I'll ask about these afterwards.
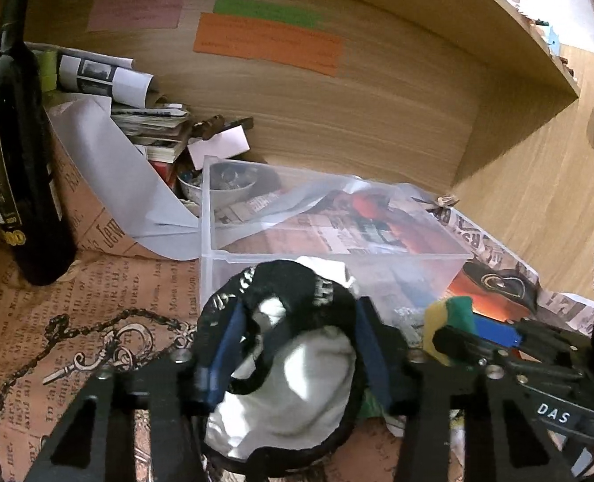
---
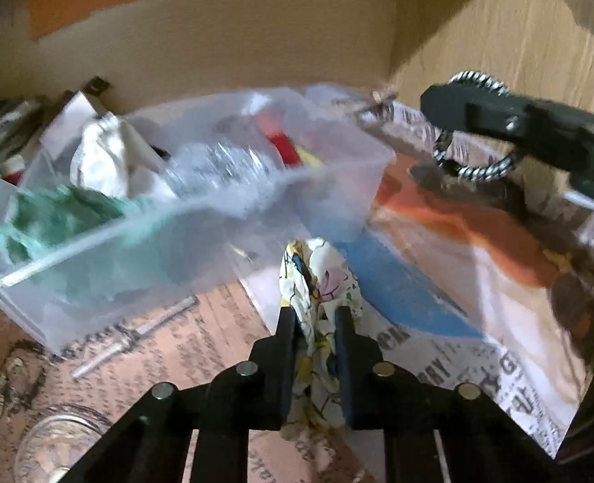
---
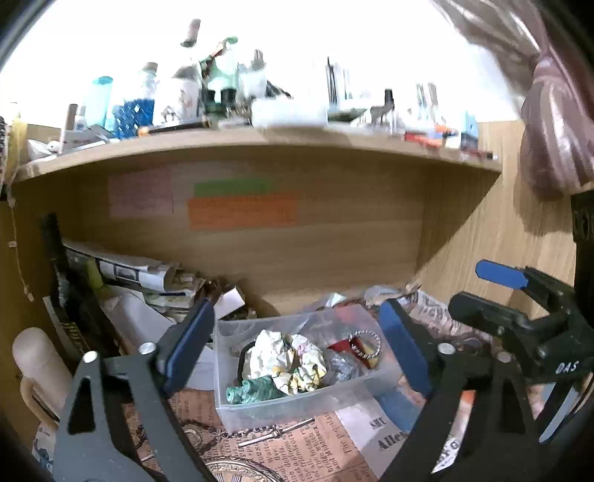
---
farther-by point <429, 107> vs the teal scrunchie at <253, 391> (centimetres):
16.3
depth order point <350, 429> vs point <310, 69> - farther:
point <310, 69>
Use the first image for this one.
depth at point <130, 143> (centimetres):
22.3
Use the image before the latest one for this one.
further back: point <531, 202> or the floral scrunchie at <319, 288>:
point <531, 202>
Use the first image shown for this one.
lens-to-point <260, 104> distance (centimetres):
35.3
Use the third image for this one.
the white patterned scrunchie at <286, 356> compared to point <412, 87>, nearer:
white patterned scrunchie at <286, 356>
